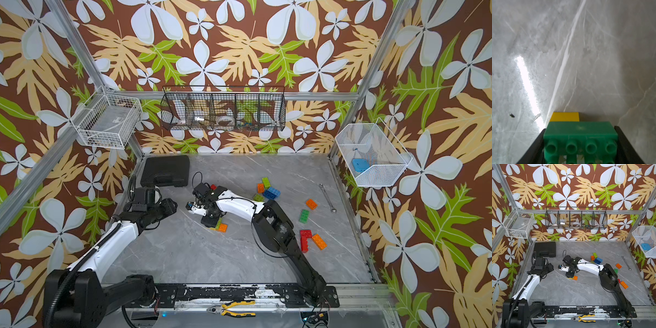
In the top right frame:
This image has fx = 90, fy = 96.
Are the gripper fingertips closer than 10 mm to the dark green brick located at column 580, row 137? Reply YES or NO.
NO

